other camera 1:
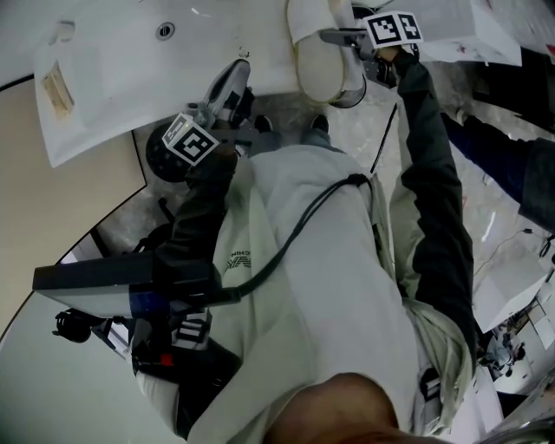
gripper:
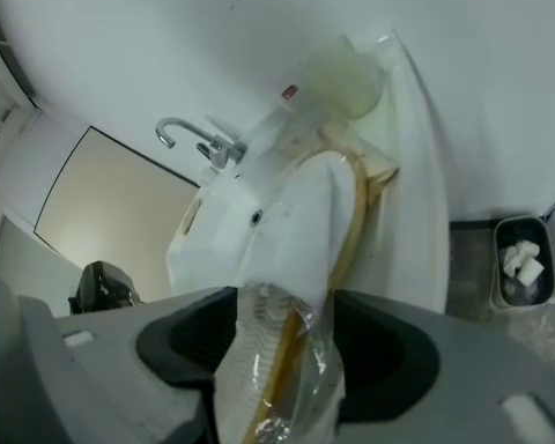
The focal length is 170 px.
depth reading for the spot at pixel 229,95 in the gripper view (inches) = 14.7
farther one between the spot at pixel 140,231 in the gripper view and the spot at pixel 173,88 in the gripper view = spot at pixel 140,231 in the gripper view
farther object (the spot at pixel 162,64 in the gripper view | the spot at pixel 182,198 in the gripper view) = spot at pixel 182,198 in the gripper view
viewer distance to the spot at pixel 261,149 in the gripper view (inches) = 17.7
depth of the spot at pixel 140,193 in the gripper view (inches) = 40.6
